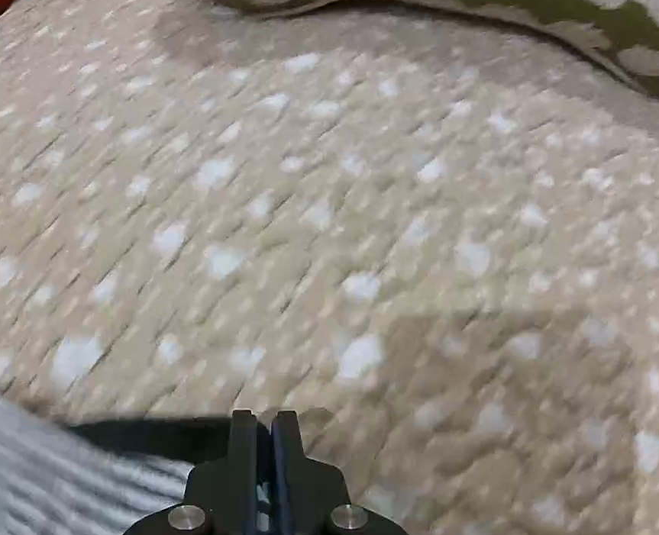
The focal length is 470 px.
[request] Of the spot at pixel x=172, y=143 and the spot at pixel x=70, y=402, which lies nearer to the camera?
[reply] the spot at pixel x=70, y=402
[request] camera to the spot at pixel x=455, y=301 distance pls
[reply] approx. 16.2 centimetres
[request] In this picture, how far from the camera is the spot at pixel x=32, y=303?
[reply] approx. 15.2 centimetres
